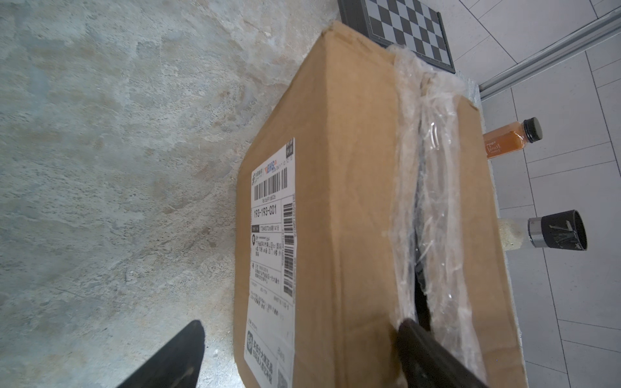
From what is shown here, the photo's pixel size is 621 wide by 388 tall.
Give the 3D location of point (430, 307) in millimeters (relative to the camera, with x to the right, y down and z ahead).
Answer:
(64, 46, 106)

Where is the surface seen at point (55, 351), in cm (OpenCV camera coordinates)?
(-16.2, 9.0, 14.3)

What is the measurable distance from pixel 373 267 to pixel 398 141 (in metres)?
0.059

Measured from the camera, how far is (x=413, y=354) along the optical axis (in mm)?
80

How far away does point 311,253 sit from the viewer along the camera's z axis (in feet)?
0.270

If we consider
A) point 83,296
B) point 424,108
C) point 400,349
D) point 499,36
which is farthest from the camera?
point 499,36

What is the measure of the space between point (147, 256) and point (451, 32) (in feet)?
2.237

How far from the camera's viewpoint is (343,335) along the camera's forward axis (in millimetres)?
71

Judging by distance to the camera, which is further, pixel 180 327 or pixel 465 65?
pixel 465 65

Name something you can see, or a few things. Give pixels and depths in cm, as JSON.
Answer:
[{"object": "small brown cardboard express box", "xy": [353, 201], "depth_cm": 8.4}]

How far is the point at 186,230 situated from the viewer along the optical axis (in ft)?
0.628

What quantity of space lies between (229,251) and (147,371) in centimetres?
14.3

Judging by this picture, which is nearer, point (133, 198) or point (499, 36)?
point (133, 198)

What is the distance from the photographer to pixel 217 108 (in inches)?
8.77

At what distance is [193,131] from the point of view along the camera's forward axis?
0.683 feet

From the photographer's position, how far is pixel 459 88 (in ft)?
0.438

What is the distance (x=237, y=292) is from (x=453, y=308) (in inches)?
5.93

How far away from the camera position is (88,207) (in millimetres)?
163
